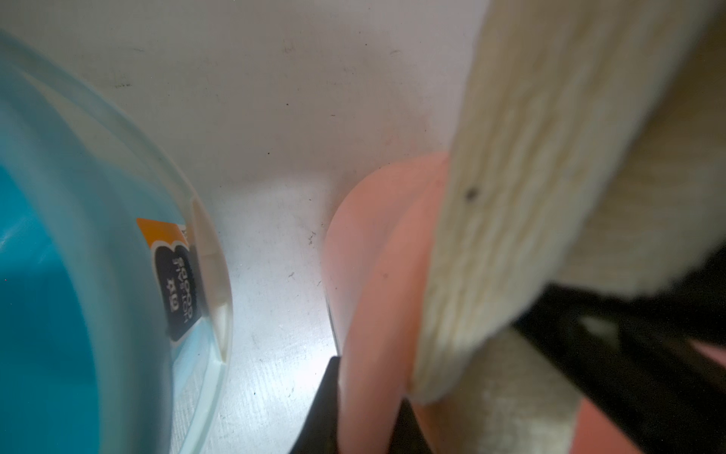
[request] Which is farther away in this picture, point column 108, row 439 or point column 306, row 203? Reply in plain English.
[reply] Out of point column 108, row 439 and point column 306, row 203, the one further from the camera is point column 306, row 203.
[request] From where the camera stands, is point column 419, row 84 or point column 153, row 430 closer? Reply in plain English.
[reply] Of the two, point column 419, row 84 and point column 153, row 430, the one nearest the camera is point column 153, row 430.
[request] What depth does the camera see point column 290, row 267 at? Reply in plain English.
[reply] Point column 290, row 267 is at a depth of 25.1cm.
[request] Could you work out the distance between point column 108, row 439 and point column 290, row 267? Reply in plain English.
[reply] Measured point to point, point column 108, row 439 and point column 290, row 267 are 18.8cm apart.
